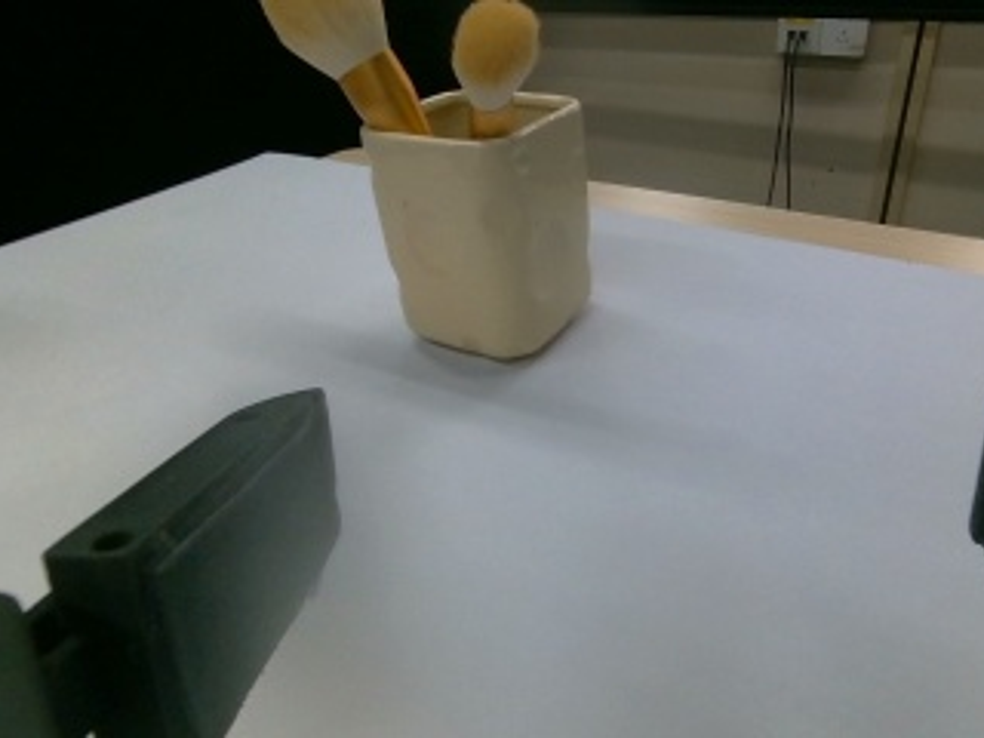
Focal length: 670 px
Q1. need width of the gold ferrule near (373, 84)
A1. The gold ferrule near (373, 84): about 2.5 centimetres.

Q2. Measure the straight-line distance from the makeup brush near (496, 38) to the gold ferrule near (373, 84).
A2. About 7.2 centimetres apart.

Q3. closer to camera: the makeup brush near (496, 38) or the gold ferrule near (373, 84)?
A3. Closer: the makeup brush

